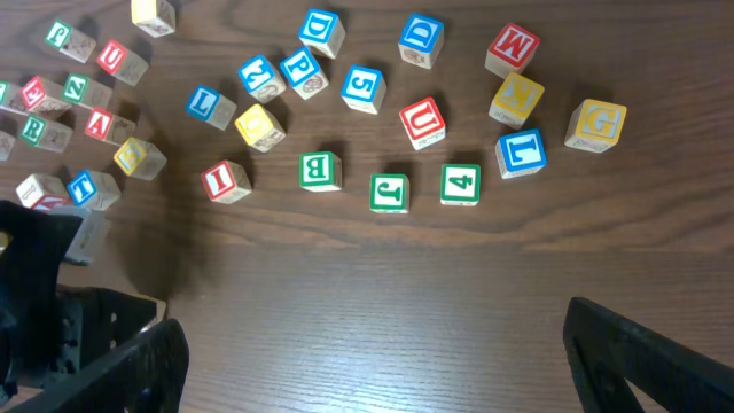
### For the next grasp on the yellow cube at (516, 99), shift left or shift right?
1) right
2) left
1) right

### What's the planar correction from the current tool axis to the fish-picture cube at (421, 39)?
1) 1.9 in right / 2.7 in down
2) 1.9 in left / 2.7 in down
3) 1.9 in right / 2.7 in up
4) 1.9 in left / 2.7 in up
3) 1.9 in right / 2.7 in up

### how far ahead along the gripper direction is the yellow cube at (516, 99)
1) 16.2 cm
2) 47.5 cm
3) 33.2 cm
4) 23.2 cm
4) 23.2 cm

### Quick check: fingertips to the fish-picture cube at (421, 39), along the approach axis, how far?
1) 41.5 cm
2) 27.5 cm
2) 27.5 cm

